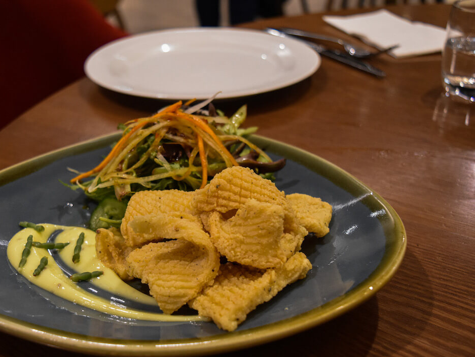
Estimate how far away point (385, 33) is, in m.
0.815
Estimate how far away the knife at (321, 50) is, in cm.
76.6
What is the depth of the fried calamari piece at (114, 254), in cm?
52.5
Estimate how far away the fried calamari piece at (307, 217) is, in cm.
51.2
